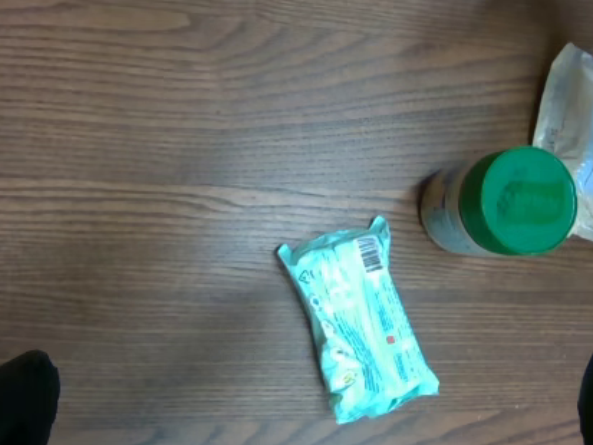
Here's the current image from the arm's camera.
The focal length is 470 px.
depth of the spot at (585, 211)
35 cm
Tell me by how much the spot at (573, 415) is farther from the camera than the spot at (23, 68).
6 cm
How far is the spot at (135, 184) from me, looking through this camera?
32 cm
